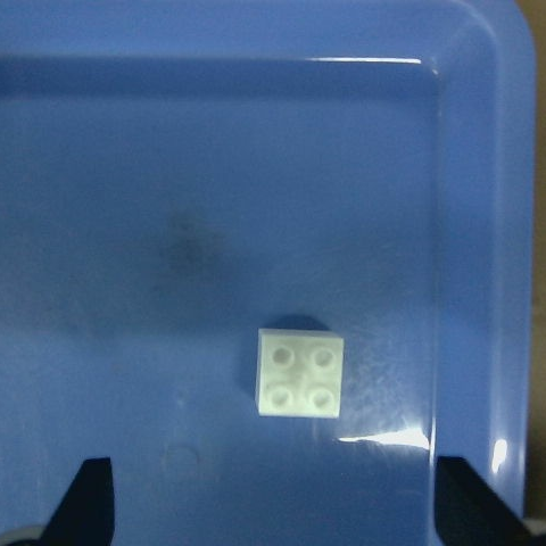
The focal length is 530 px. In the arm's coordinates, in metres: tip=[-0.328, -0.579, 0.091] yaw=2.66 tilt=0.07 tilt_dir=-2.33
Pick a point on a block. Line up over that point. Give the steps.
Block: pixel (298, 361)
Where the gripper would land: (259, 396)
Gap right in the image ≈ 0.018 m
Gap up in the image ≈ 0.016 m
Image right, in the arm's axes = (cos(yaw), sin(yaw)) = (cos(2.66), sin(2.66)) = (-0.886, 0.463)
Image up, in the arm's axes = (-sin(yaw), cos(yaw)) = (-0.463, -0.886)
Move = gap right × image right + gap up × image up = 0.018 × (-0.886, 0.463) + 0.016 × (-0.463, -0.886) = (-0.023, -0.006) m
Target = tip + move = (-0.328, -0.579) + (-0.023, -0.006) = (-0.351, -0.585) m
Length of the move = √((-0.023)² + (-0.006)²) = 0.024 m
Lined up already (within 0.02 m)? 0.024 ≥ 0.02, so no
